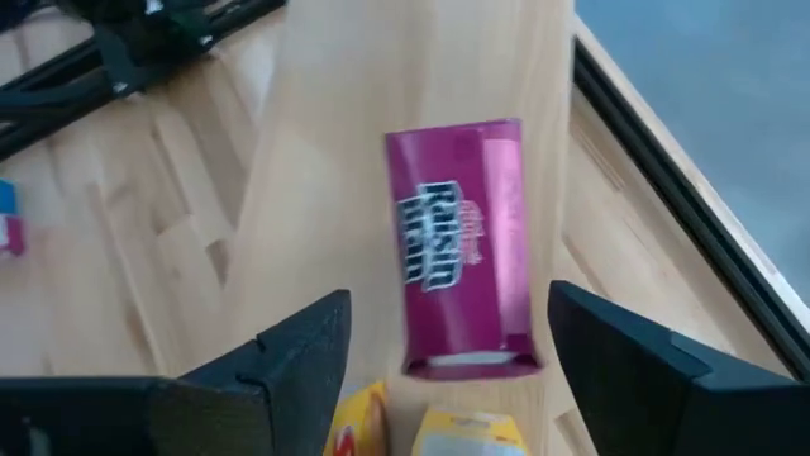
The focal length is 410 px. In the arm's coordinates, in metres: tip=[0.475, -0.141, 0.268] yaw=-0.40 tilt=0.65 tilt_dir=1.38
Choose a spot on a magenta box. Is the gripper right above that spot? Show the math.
Magenta box: pixel (462, 247)
Going straight down, the gripper lands at: (453, 299)
Error right in the picture ≈ 0.003 m
Error up in the picture ≈ 0.012 m
Picture right, in the arm's axes = (cos(yaw), sin(yaw)) = (cos(-0.40), sin(-0.40)) = (0.921, -0.389)
Picture up, in the arm's axes = (-sin(yaw), cos(yaw)) = (0.389, 0.921)
Move = error right * picture right + error up * picture up = 0.003 * (0.921, -0.389) + 0.012 * (0.389, 0.921) = (0.007, 0.010) m
New position = tip + move = (0.475, -0.141) + (0.007, 0.010) = (0.482, -0.131) m
Length of the move = sqrt(0.007^2 + 0.010^2) = 0.012 m
Lined up (within 0.02 m)? 0.012 < 0.02, so yes
